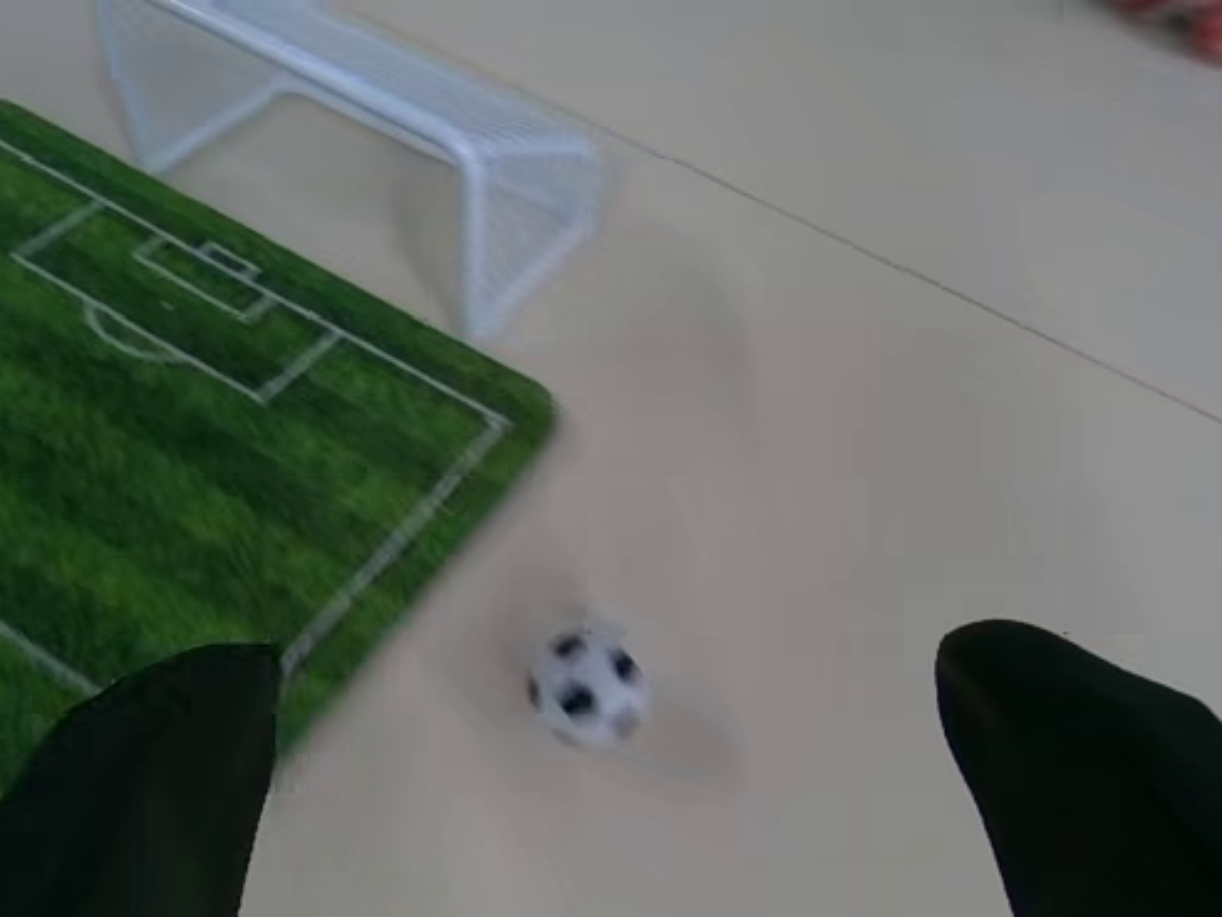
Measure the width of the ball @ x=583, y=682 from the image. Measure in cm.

Around 2.1cm across.

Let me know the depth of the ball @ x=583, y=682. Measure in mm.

About 185mm.

